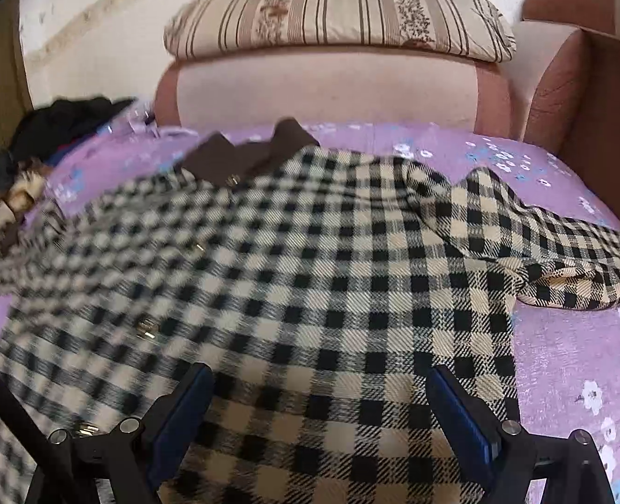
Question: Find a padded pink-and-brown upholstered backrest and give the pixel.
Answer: <324, 92>

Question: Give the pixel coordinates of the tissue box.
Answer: No tissue box in view

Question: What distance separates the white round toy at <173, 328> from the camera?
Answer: Not found

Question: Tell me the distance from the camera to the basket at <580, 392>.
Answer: Not found

